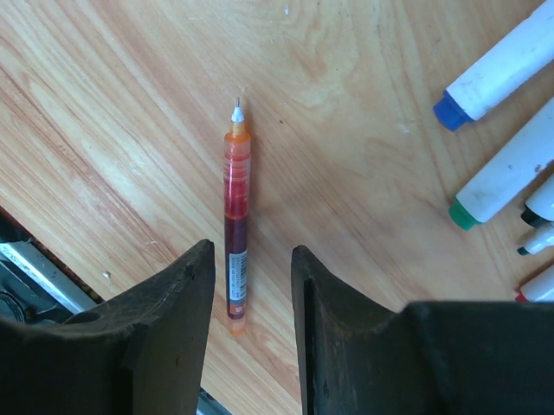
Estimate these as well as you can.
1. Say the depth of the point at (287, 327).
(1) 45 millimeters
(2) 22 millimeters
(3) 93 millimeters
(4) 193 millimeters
(4) 193 millimeters
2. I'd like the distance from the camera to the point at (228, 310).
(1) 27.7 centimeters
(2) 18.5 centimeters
(2) 18.5 centimeters
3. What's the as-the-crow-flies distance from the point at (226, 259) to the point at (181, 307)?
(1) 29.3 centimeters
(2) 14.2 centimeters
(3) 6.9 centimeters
(3) 6.9 centimeters
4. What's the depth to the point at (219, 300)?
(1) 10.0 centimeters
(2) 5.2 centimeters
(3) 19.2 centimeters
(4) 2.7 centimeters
(3) 19.2 centimeters
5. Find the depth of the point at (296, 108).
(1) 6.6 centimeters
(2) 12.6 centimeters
(2) 12.6 centimeters
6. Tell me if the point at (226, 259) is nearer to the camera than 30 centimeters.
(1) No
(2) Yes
(2) Yes
